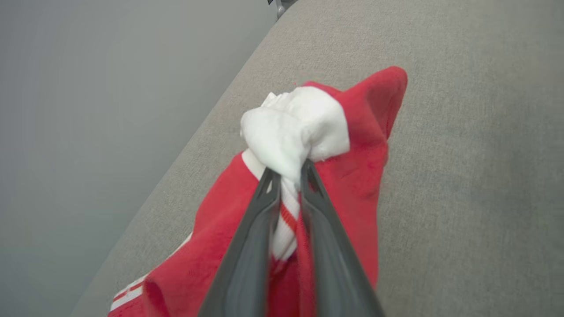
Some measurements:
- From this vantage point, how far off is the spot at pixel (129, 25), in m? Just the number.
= 0.359
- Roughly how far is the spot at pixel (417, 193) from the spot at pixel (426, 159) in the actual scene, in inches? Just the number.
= 1.5
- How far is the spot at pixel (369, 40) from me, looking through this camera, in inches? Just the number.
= 12.5
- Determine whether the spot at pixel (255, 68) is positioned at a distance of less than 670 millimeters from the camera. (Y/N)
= Y
